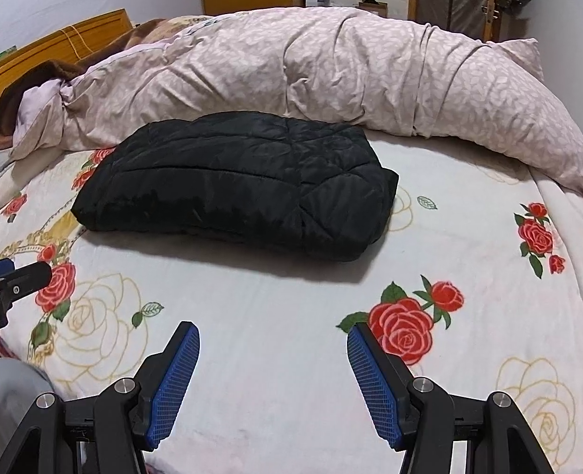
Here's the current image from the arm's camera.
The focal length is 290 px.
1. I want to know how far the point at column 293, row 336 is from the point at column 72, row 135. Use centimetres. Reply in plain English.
86.0cm or so.
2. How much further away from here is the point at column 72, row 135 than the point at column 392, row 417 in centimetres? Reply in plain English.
by 58.5cm
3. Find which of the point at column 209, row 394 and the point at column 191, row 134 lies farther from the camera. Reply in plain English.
The point at column 191, row 134 is further.
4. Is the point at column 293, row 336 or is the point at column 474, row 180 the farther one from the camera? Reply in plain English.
It's the point at column 474, row 180.
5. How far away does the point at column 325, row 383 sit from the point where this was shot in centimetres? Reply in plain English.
Looks like 27.9cm.
